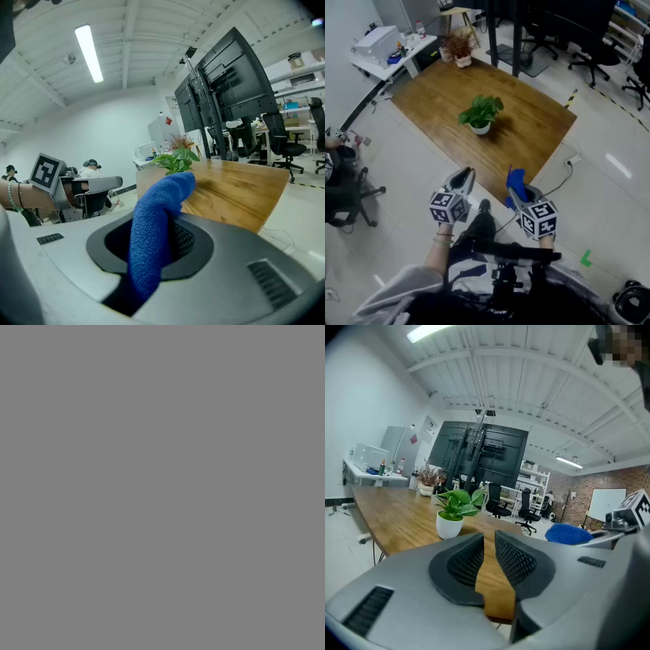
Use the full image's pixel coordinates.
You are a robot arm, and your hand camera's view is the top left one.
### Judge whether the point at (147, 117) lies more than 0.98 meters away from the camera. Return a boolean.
True

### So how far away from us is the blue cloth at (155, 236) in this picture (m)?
About 0.06 meters.

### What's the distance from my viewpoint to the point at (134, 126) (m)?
About 2.28 meters.

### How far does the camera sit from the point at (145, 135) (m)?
About 2.38 meters.

